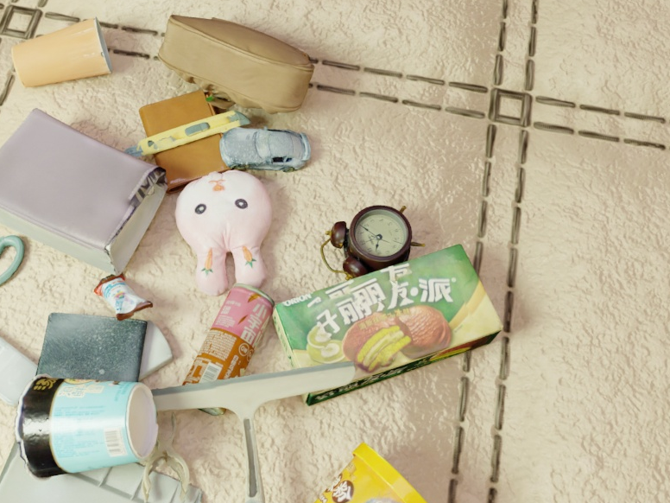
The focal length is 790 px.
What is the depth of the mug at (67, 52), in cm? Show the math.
Opposite edges: (12, 64), (106, 45)
True span ≈ 13.1 cm
Span in the image = √((106 - 12)² + (64 - 45)²) = 96 px
Distance from the camera = focal length × true span / span in the image = 790 × 13.1 / 96 = 107.8 cm
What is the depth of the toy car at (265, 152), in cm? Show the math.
Opposite edges: (219, 147), (311, 151)
True span ≈ 11.8 cm
Span in the image = √((311 - 219)² + (151 - 147)²) = 92 px
Distance from the camera = focal length × true span / span in the image = 790 × 11.8 / 92 = 101.3 cm
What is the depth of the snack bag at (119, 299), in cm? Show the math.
Opposite edges: (102, 279), (136, 312)
True span ≈ 5.6 cm
Span in the image = √((136 - 102)² + (312 - 279)²) = 47 px
Distance from the camera = focal length × true span / span in the image = 790 × 5.6 / 47 = 94.1 cm
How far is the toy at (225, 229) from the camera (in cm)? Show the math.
Opposite edges: (222, 171), (222, 293)
True span ≈ 15.2 cm
Span in the image = 293 - 171 = 122 px
Distance from the camera = focal length × true span / span in the image = 790 × 15.2 / 122 = 98.4 cm
